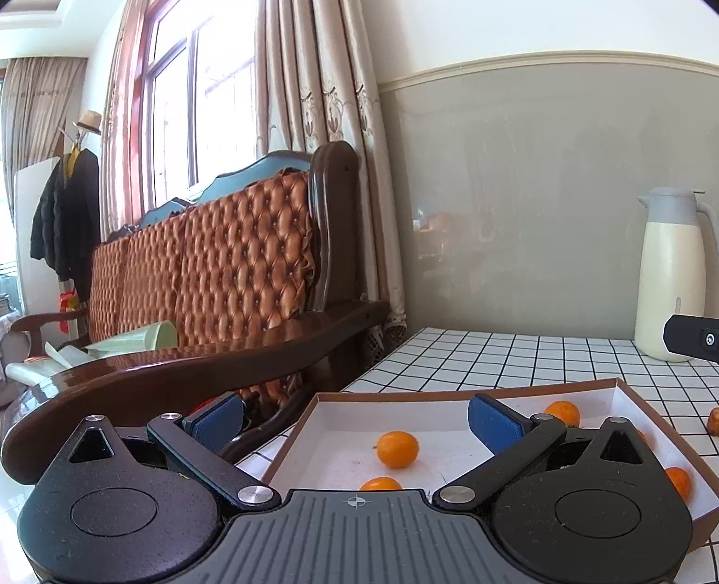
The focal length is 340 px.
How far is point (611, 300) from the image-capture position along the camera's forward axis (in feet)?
1.709

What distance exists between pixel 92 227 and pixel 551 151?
2.154 m

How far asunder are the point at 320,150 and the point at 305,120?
159mm

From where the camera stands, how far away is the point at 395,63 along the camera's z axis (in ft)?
2.228

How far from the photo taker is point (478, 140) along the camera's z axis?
612 mm

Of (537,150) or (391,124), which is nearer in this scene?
(537,150)

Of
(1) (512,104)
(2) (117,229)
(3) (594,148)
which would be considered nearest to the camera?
(3) (594,148)

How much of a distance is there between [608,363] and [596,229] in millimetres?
254

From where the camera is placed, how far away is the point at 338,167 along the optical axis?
641 mm

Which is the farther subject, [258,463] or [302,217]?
[302,217]

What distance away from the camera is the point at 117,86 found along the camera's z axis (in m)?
1.319

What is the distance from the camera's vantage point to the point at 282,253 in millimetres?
647

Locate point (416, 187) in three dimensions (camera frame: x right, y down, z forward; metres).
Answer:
(0.120, -0.223, 0.701)

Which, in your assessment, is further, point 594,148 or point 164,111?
point 164,111

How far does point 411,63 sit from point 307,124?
284 millimetres

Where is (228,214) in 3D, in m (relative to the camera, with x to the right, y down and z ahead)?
(-0.306, -0.186, 0.756)

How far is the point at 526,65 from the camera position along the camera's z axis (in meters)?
0.520

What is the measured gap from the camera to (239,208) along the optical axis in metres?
0.736

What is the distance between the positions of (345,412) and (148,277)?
0.960m

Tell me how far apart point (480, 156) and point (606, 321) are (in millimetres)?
404

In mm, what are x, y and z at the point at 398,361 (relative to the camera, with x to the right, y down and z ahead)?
(61, 110, 536)

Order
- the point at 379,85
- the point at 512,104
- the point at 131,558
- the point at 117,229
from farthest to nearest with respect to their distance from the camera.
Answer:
the point at 117,229 > the point at 379,85 > the point at 512,104 > the point at 131,558

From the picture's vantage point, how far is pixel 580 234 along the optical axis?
53.9cm
